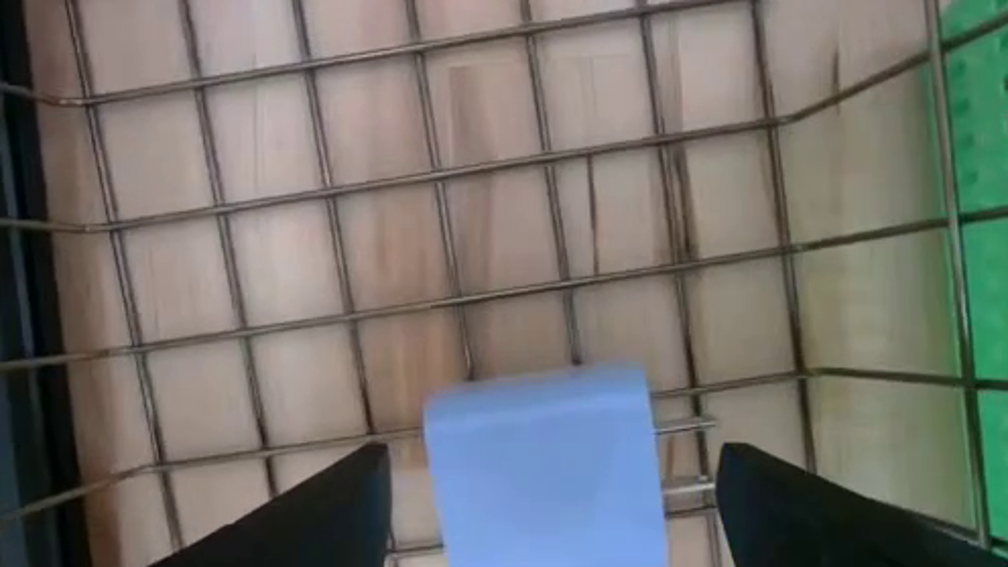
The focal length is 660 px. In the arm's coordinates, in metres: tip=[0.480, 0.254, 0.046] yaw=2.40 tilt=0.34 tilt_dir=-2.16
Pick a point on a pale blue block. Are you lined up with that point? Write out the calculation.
Pale blue block: pixel (543, 478)
Spot straight below the gripper: (558, 458)
Error right in the image ≈ -0.003 m
Error up in the image ≈ -0.004 m
Image right, in the arm's axes = (cos(yaw), sin(yaw)) = (cos(2.40), sin(2.40)) = (-0.737, 0.675)
Image up, in the arm's axes = (-sin(yaw), cos(yaw)) = (-0.675, -0.737)
Move = error right × image right + error up × image up = -0.003 × (-0.737, 0.675) + (-0.004) × (-0.675, -0.737) = (0.005, 0.001) m
New position = tip + move = (0.480, 0.254) + (0.005, 0.001) = (0.485, 0.255) m
Distance to move = √(0.005² + 0.001²) = 0.005 m
Lined up (within 0.02 m)? 0.005 < 0.02, so yes
